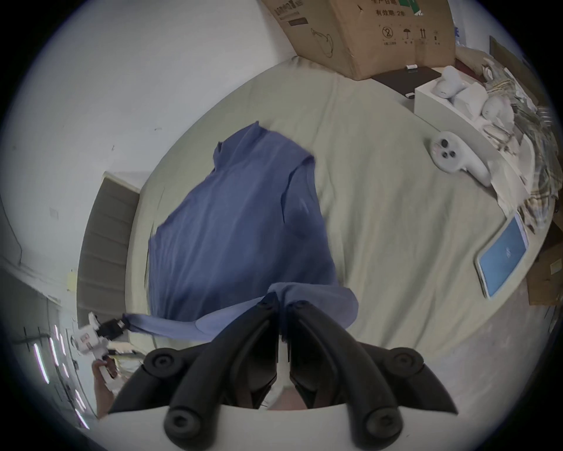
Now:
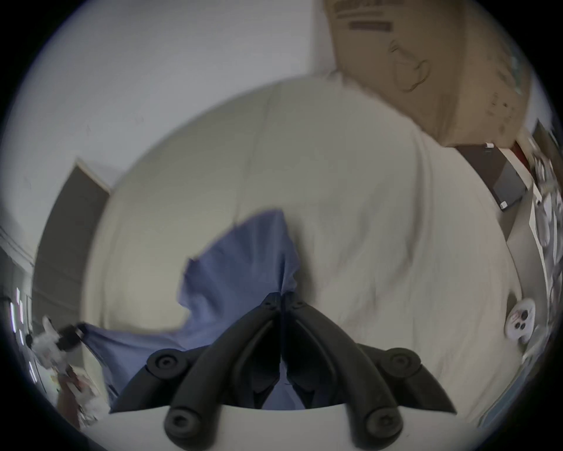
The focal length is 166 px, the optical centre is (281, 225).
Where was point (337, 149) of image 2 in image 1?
[287, 103]
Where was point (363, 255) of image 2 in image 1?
[297, 138]
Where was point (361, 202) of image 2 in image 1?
[296, 120]
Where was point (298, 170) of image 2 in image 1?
[267, 119]
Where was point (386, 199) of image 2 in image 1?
[310, 115]
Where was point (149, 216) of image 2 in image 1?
[188, 175]
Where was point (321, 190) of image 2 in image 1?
[278, 122]
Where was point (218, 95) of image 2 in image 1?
[214, 95]
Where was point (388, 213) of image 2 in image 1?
[310, 120]
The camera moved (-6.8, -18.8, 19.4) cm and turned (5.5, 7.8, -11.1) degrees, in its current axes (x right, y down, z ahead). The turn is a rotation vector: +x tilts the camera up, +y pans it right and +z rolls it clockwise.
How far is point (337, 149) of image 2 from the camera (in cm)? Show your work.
Match in image 1: (287, 103)
Lens distortion: too large to triangulate
Depth ~ 24.7 cm
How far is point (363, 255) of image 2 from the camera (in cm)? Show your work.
Match in image 1: (297, 138)
Lens distortion: too large to triangulate
Depth ~ 16.6 cm
